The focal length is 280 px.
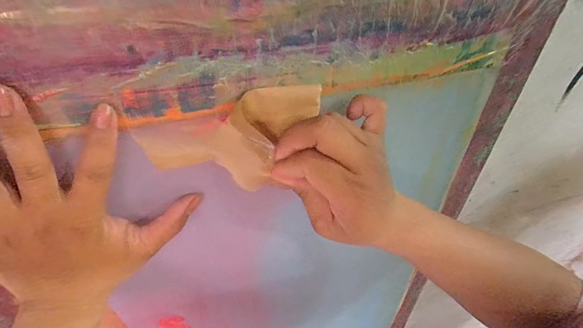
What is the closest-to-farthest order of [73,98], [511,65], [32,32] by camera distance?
[32,32] < [73,98] < [511,65]

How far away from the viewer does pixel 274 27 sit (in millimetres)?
157

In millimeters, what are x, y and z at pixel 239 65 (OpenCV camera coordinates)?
(-30, -57, 164)

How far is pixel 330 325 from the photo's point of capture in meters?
0.440

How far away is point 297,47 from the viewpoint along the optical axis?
0.549 ft

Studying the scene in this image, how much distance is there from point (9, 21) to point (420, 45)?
8.84 inches

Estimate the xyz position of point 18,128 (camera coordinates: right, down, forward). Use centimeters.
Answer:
(-13.8, -1.8, 14.2)

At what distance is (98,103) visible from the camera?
155 millimetres

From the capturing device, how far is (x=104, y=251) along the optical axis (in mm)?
186

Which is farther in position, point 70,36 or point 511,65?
point 511,65

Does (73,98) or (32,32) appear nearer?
(32,32)

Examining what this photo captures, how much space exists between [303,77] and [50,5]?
0.417ft

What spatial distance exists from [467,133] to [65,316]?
0.339m

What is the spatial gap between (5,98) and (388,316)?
0.526 metres

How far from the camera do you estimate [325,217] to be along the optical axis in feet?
0.624

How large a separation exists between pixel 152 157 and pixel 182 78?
0.190 ft

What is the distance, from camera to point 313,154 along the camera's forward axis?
168mm

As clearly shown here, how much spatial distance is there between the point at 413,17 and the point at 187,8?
135mm

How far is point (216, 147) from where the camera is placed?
7.52 inches

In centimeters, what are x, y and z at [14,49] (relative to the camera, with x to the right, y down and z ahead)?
(-12.9, -5.3, 13.1)

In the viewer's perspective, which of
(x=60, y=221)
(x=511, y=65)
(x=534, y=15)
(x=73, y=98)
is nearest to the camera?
(x=73, y=98)

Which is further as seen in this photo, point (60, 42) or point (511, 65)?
point (511, 65)

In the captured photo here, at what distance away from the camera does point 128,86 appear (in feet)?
0.507
